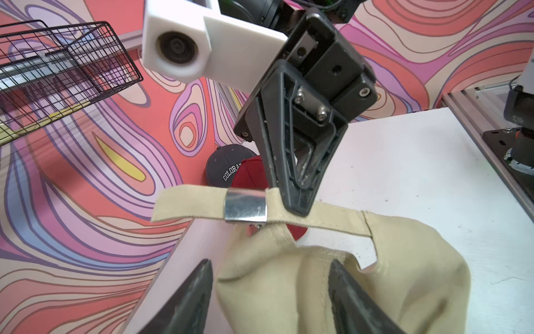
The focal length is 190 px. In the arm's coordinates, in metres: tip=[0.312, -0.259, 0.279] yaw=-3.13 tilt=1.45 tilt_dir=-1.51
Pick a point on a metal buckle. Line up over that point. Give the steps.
Metal buckle: pixel (246, 206)
Spot straight below the gripper: below the picture
Error right in the picture ≈ -0.001 m
Error up in the picture ≈ 0.016 m
Picture right, in the arm's axes = (cos(yaw), sin(yaw)) = (cos(-3.13), sin(-3.13)) = (-1.000, -0.012)
Picture up, in the arm's axes = (-sin(yaw), cos(yaw)) = (0.012, -1.000)
Move = error right × picture right + error up × picture up = -0.001 × (-1.000, -0.012) + 0.016 × (0.012, -1.000) = (0.001, -0.016) m
Target = tip + move = (0.312, -0.259) + (0.001, -0.016) = (0.313, -0.275) m
Distance to move = √(0.001² + (-0.016)²) = 0.016 m
Lined up before the move (within 0.02 m)? 0.016 < 0.02, so yes
